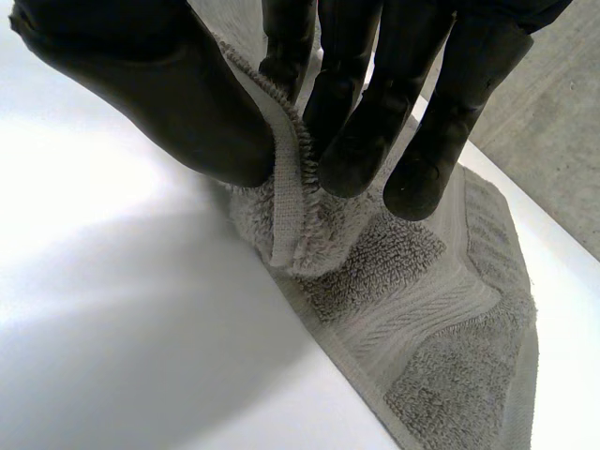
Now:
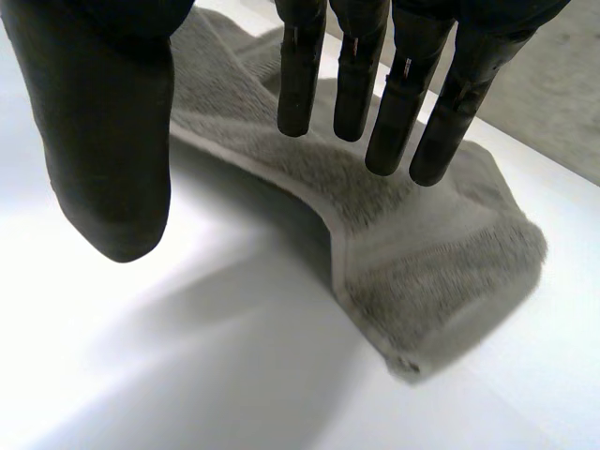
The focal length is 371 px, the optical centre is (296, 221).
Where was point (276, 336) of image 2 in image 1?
[205, 356]
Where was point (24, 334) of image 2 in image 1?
out of view
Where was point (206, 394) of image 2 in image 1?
[87, 412]
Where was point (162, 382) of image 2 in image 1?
[34, 383]
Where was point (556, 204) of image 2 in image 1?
[566, 282]
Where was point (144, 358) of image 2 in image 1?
[23, 345]
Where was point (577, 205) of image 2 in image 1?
[588, 288]
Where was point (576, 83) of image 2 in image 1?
out of view
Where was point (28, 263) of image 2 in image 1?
out of view
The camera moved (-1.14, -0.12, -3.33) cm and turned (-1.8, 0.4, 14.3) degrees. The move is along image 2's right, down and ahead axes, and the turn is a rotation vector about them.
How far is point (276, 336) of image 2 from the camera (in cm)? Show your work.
Same point in image 1: (205, 356)
Lens distortion: small
Corrected for the turn = (205, 356) rotated by (1.8, -0.4, -14.3) degrees = (238, 362)
Disparity in x = 238 - 276 = -38 px
Pixels from centre = 238 - 296 = -58 px
Depth = (focal length * move right - pixels from centre * move ahead) / disparity = (371 * (-1.14) - (-58) * (-3.33)) / (-38) = (-422.94 - 193.14) / (-38) = -616.08 / (-38) = 16.2 cm
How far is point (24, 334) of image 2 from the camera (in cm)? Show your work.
Same point in image 1: out of view, so can't triangulate
Estimated depth ≈ 13.7 cm
